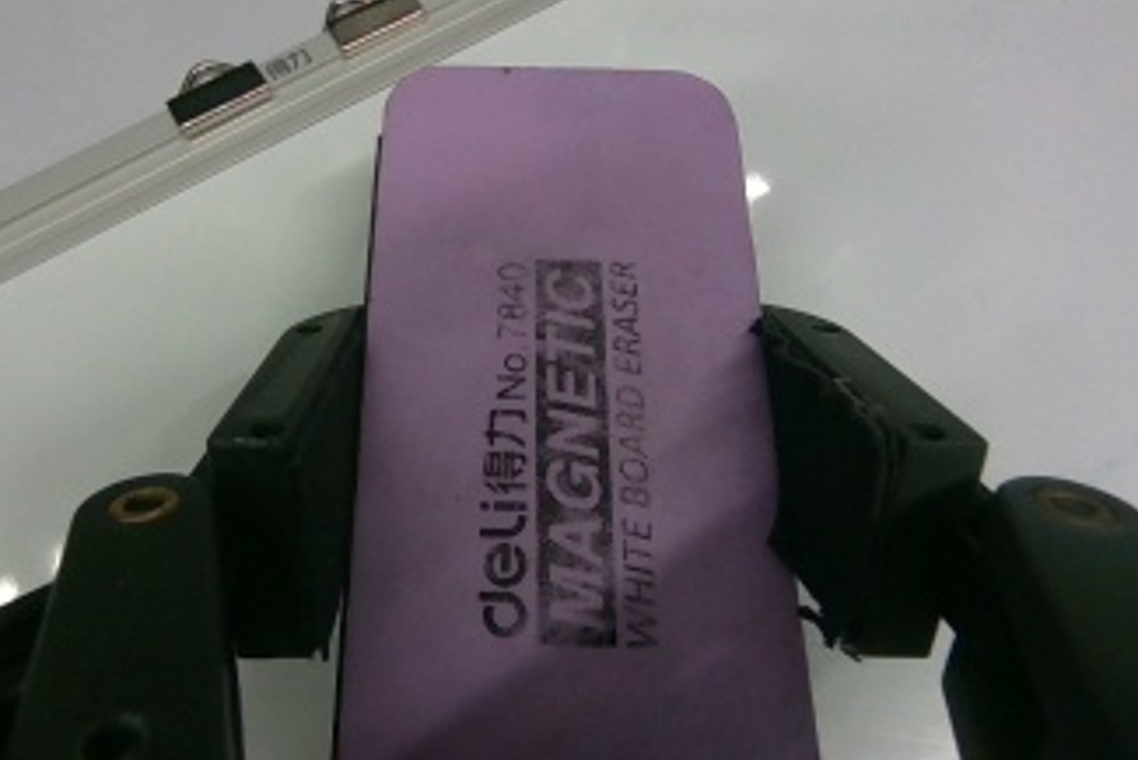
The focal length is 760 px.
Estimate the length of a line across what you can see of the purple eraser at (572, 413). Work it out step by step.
Actual size ≈ 4.5 cm
Edge pixels: (365, 413), (768, 413)
Apparent size = 768 - 365 = 403 px
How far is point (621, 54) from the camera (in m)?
0.146
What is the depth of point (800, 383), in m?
0.079
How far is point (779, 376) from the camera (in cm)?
8.3
